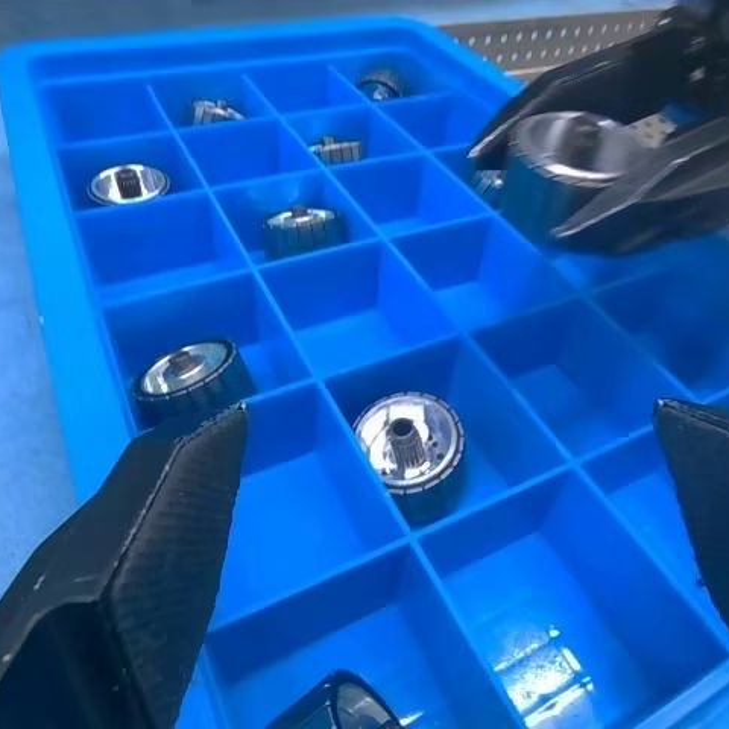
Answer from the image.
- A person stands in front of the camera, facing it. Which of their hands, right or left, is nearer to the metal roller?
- left
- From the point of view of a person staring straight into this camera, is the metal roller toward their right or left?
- left
